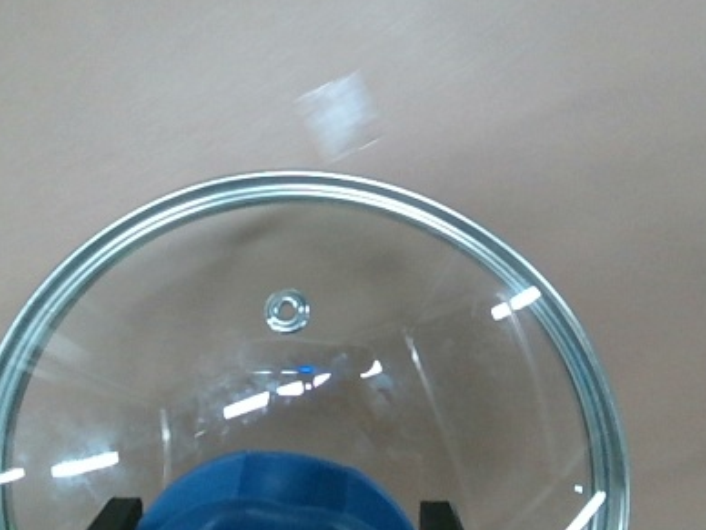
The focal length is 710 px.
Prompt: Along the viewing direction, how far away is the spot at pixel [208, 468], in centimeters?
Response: 13.5 cm

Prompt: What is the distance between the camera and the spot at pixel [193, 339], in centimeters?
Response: 27.7 cm

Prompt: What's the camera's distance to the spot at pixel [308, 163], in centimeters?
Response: 29.2 cm

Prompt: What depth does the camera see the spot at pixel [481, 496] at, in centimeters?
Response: 28.8 cm

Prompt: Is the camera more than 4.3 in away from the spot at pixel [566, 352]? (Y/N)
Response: Y

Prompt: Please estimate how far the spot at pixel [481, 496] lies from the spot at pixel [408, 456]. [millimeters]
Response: 34 mm

